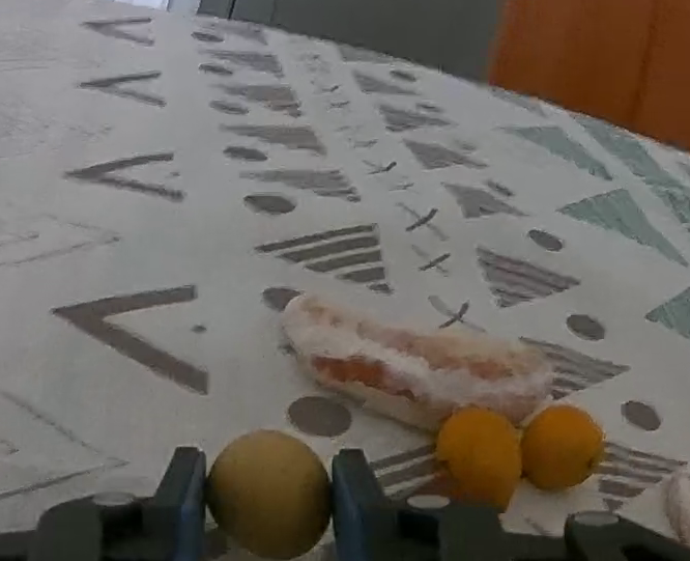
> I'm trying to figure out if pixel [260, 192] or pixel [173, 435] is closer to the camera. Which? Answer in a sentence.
The closer one is pixel [173, 435].
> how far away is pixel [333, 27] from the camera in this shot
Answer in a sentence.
I'd estimate 1.669 meters.
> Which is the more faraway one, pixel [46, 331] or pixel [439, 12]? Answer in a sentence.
Pixel [439, 12] is deeper.
